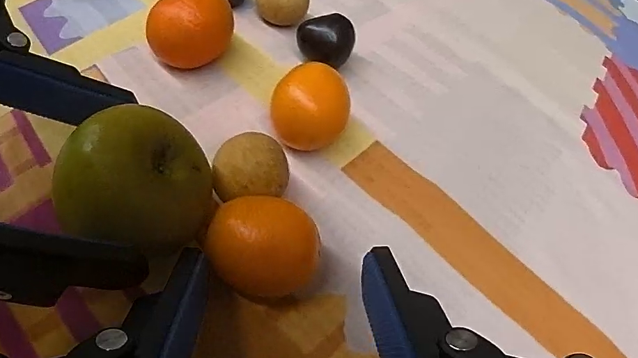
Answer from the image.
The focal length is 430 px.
Question: Which way, left or right in the camera view, would the green apple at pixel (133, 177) need to slide to close the horizontal gap with the orange at pixel (261, 240)?
Answer: right

Question: Hit the green apple sideways toward the nearest side edge of the frame. Which way is that, right or left?
Answer: left

Question: Using a depth slice that isolates whichever of the green apple and the tan fruit at pixel (280, 1) is nearer, would the slice contain the tan fruit at pixel (280, 1)?
Answer: no

Question: Cropping in from just one edge, from which edge, bottom or top, would the orange at pixel (261, 240) survive longer than the tan fruit at pixel (280, 1)?
Answer: top

Question: In a NumPy image array indexed as img[row, col] with row 0 at the top, is the row index of the green apple smaller than that of the orange at pixel (261, 240)?
Answer: yes

Question: If you ran a tape measure from the lens to each object, which of the green apple or the tan fruit at pixel (280, 1) would give the larger reading?
Answer: the tan fruit

